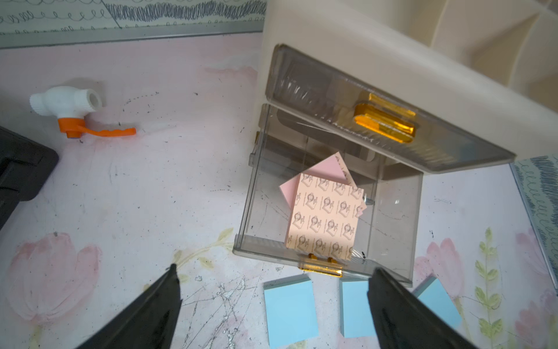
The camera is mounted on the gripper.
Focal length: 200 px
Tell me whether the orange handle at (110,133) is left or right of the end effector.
left
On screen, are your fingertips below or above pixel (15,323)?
above
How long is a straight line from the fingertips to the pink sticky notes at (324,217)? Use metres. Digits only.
0.137
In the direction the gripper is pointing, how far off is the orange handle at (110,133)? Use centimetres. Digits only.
22.0
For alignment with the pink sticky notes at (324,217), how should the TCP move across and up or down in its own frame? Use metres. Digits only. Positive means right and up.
[0.055, -0.057]
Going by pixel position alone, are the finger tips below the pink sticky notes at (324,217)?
yes
